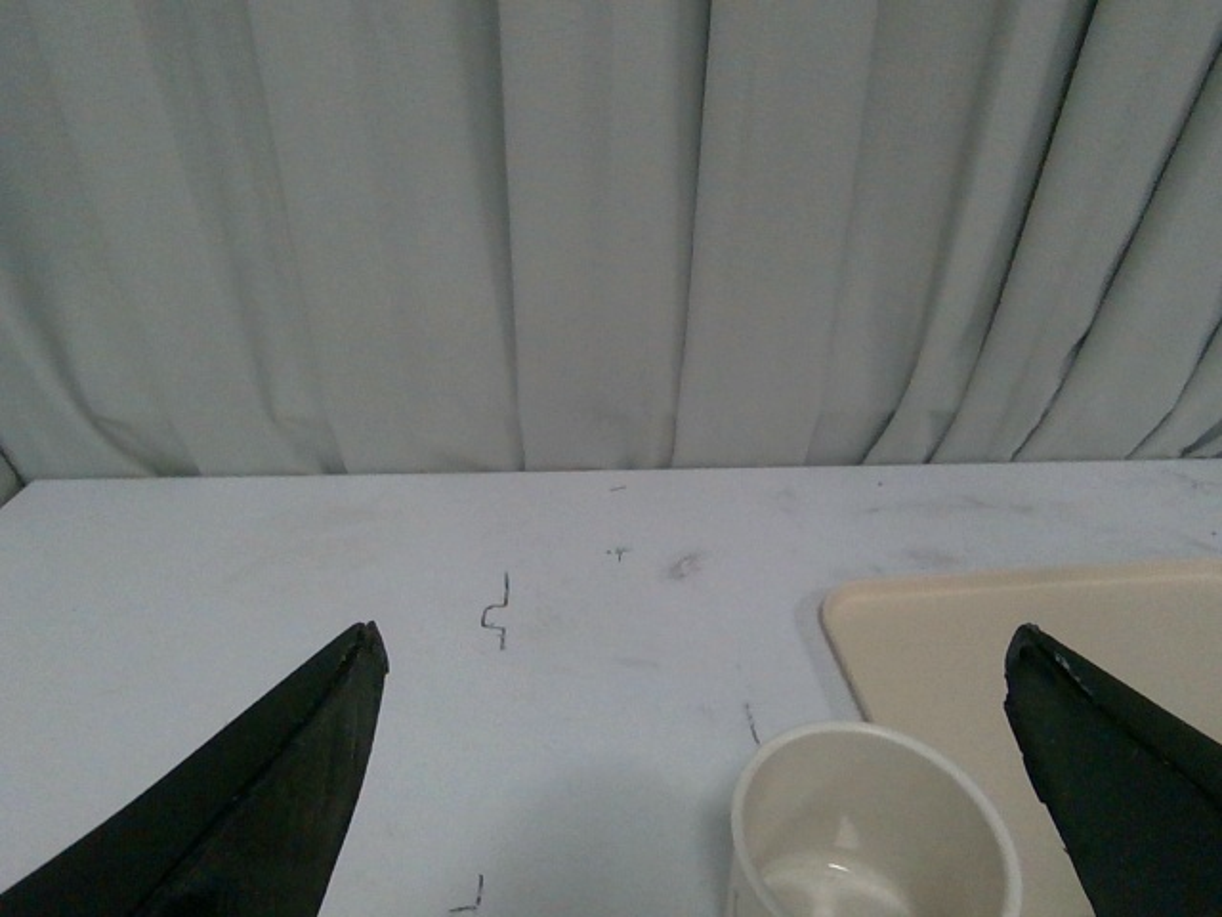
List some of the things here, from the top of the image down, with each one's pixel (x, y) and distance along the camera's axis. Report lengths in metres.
1. gray curtain: [237, 235], 0.489 m
2. white cup: [831, 818], 0.327 m

